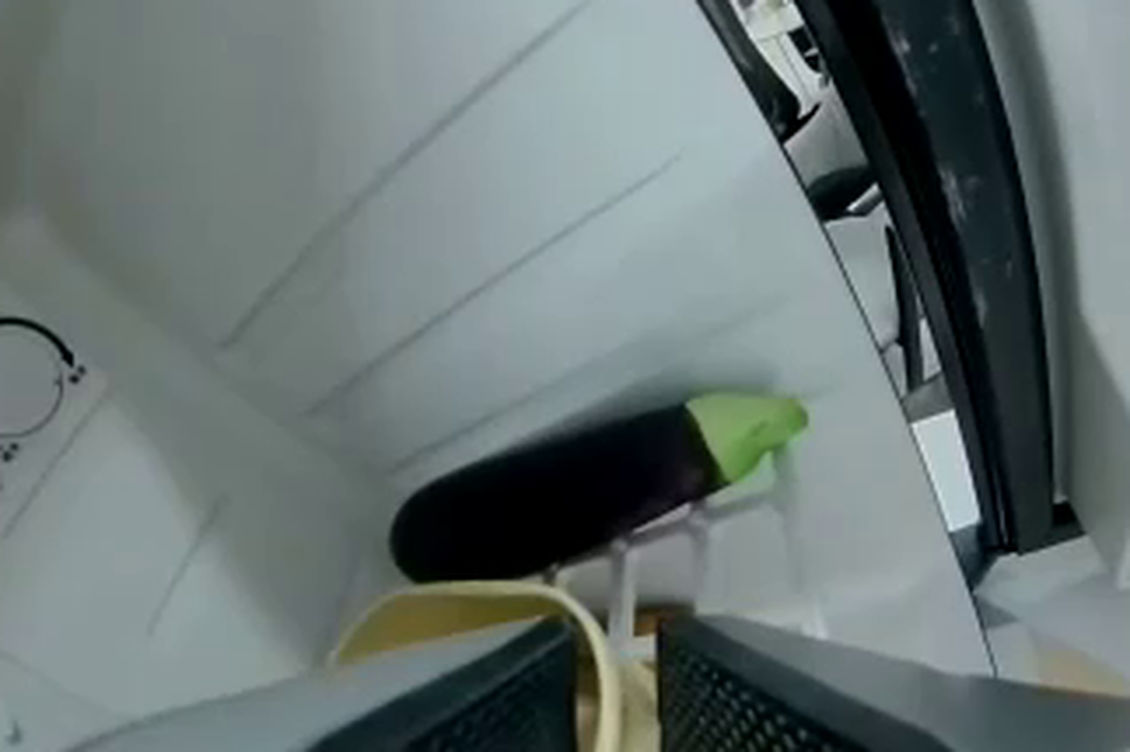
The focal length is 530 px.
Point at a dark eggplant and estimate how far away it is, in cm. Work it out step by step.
Pixel: (565, 494)
Endpoints: (578, 428), (621, 539)
Size in pixels = √((621 − 578)² + (539 − 428)²) = 119 px
True size ≈ 3.8 cm
Depth = focal length × true size ÷ size in pixels = 530 × 3.8 ÷ 119 = 16.9 cm
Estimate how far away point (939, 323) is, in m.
0.150
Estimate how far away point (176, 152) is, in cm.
12.3
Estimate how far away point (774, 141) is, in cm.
12.2
